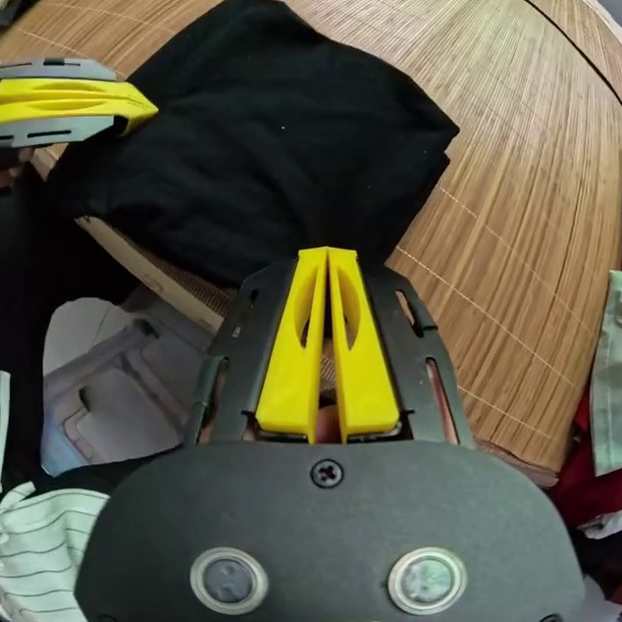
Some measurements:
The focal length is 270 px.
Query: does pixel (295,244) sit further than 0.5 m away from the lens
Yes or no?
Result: no
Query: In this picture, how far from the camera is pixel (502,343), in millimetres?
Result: 302 mm
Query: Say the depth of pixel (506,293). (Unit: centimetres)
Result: 29.8 cm
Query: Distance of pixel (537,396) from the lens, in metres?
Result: 0.316 m
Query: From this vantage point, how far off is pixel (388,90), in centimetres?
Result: 23.2 cm
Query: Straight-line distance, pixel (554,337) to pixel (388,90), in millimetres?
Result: 412 mm
